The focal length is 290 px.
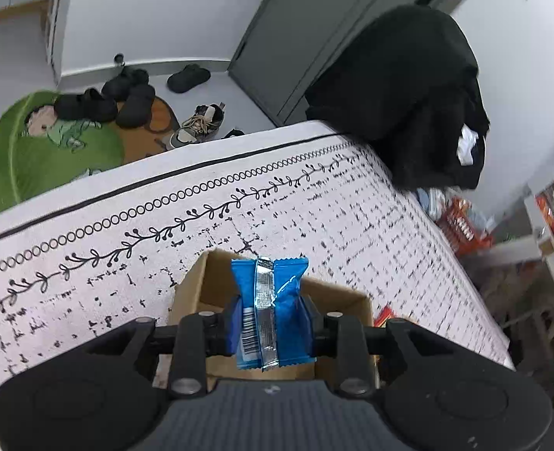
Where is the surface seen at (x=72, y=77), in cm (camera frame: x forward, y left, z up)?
(83.3, 82.7, 60.9)

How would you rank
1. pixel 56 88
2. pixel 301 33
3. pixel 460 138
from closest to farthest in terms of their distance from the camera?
pixel 460 138, pixel 56 88, pixel 301 33

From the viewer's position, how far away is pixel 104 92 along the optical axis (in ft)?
2.92

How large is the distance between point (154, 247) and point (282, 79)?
1.21 m

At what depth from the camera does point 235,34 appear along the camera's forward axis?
4.102 ft

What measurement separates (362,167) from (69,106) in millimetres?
971

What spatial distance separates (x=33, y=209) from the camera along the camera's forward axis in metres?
0.23

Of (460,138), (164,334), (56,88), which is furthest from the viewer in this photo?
(56,88)

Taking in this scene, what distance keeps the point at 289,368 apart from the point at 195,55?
144.7 cm

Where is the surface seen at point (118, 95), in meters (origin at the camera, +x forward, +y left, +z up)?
(0.907, 0.609, 0.505)

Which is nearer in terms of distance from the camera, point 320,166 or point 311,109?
point 320,166

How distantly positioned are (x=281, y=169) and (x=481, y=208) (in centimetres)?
82.4

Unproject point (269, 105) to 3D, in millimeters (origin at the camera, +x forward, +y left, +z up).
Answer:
(1346, 36, 596)

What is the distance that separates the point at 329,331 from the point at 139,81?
1.26 metres

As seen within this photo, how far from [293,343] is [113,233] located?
0.23 meters

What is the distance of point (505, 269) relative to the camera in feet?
2.36

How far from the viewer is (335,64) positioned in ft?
2.10

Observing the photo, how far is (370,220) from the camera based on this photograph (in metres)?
0.47

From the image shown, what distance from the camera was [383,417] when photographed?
4.8cm

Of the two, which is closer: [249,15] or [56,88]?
[56,88]

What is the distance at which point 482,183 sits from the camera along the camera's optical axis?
0.81 meters

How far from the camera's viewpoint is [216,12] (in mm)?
1050
